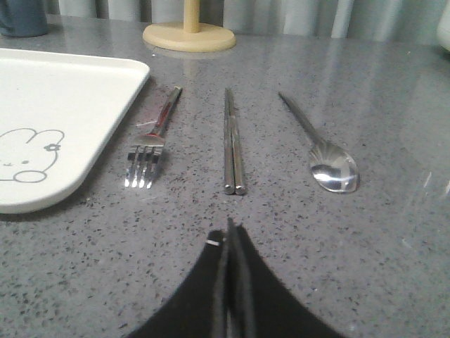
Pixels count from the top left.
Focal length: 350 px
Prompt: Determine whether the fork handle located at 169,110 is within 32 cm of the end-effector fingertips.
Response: yes

